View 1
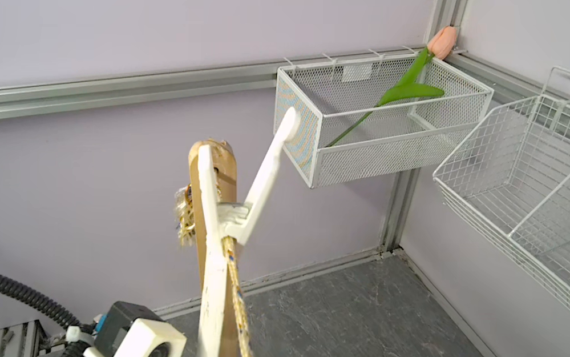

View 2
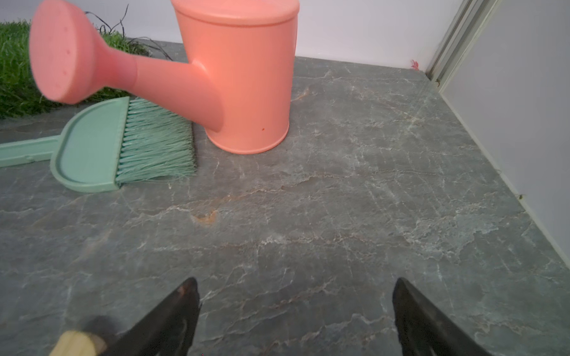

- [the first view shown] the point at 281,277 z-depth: 76.3 centimeters.
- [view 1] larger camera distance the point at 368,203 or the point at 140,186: The point at 368,203.
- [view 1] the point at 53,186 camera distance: 53.0 centimeters.
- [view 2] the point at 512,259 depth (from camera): 17.0 centimeters.
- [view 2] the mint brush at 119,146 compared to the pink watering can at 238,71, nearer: The pink watering can.
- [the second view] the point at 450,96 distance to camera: 36.5 centimeters.
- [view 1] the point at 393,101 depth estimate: 61.8 centimeters.
